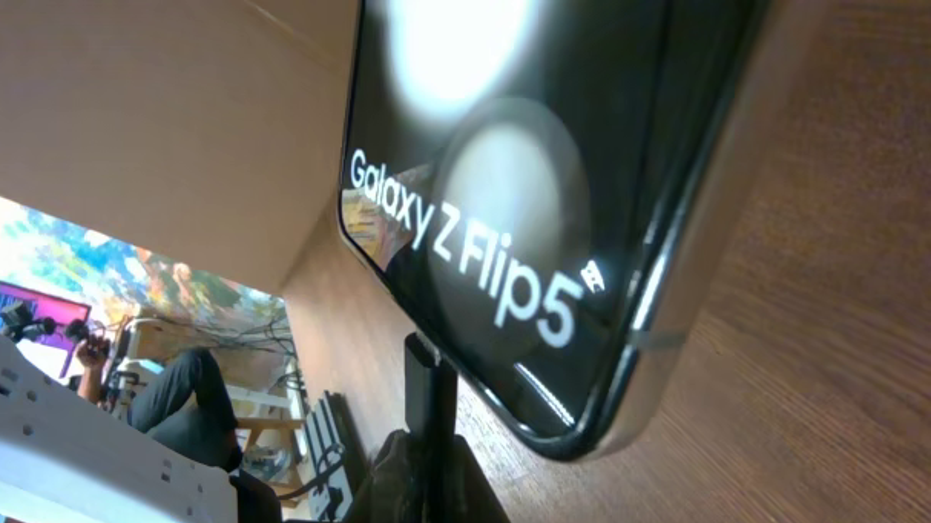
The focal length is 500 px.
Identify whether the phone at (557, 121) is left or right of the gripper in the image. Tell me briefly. That's right.
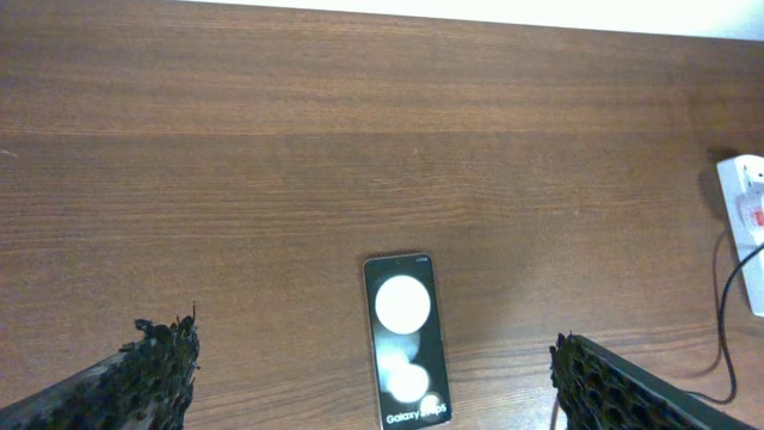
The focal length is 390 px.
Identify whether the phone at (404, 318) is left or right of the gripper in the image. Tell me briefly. That's right.
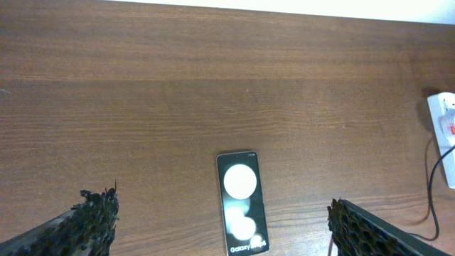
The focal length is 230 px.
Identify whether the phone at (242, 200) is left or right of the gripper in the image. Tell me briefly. That's right.
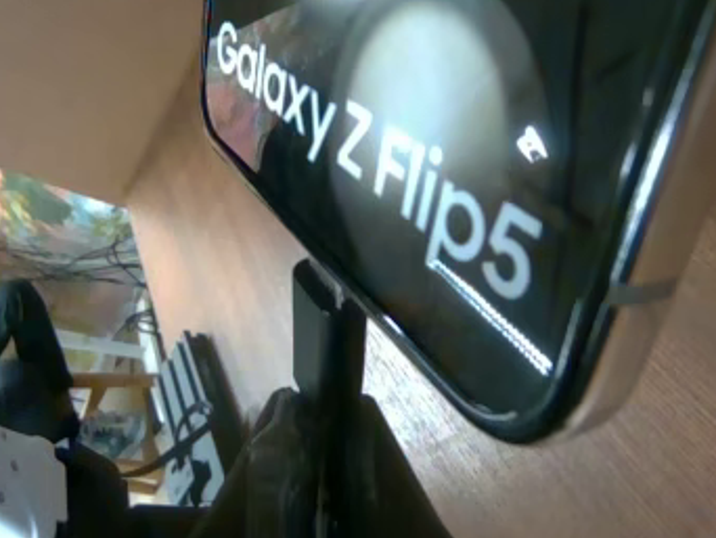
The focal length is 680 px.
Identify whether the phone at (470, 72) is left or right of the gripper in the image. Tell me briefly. That's right.
